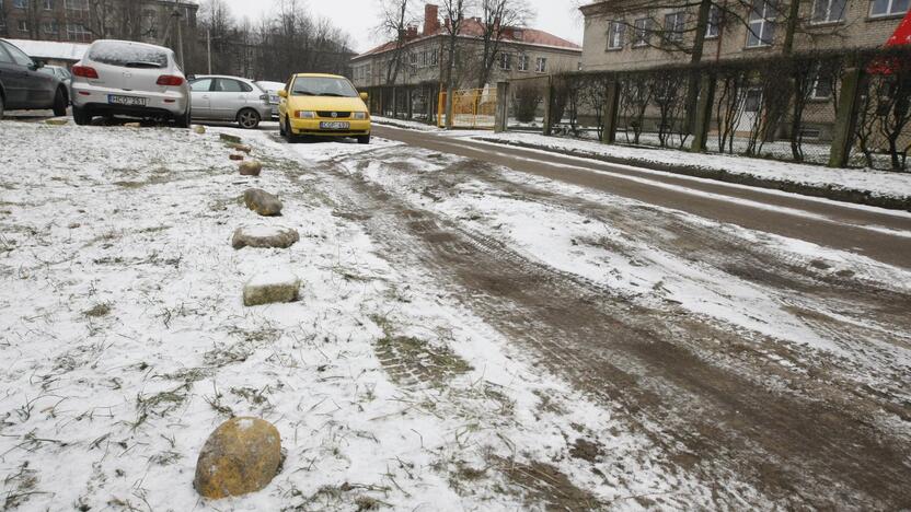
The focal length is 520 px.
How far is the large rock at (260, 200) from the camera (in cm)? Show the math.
Endpoints: (243, 194), (281, 212)
Actual size ≈ 35.8 cm
Apparent size = √((281 − 243)² + (212 − 194)²) = 42 px
Distance = focal length × actual size / apparent size = 520 × 35.8 / 42 = 443.2 cm
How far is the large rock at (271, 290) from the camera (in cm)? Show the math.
Endpoints: (241, 291), (301, 285)
Actual size ≈ 30.7 cm
Apparent size = √((301 − 241)² + (291 − 285)²) = 60 px
Distance = focal length × actual size / apparent size = 520 × 30.7 / 60 = 266.1 cm
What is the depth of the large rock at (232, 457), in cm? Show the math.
Endpoints: (196, 460), (282, 460)
Actual size ≈ 24.4 cm
Apparent size = 282 − 196 = 86 px
Distance = focal length × actual size / apparent size = 520 × 24.4 / 86 = 147.5 cm
